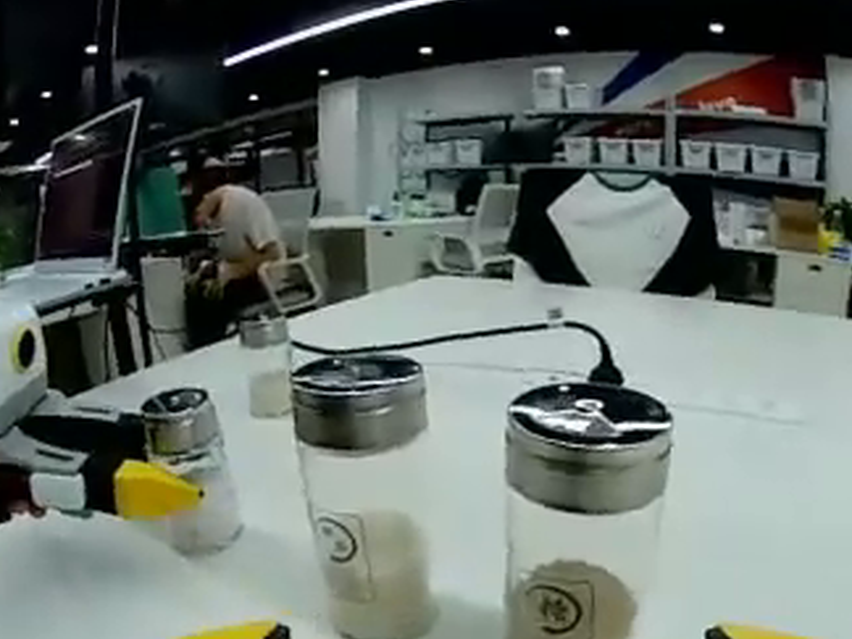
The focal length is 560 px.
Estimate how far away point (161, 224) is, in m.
1.595
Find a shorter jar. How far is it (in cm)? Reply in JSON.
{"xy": [266, 343], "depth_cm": 44.9}
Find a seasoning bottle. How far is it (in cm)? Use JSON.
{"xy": [587, 443], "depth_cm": 15.5}
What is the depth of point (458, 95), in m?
5.541
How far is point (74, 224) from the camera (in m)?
0.632
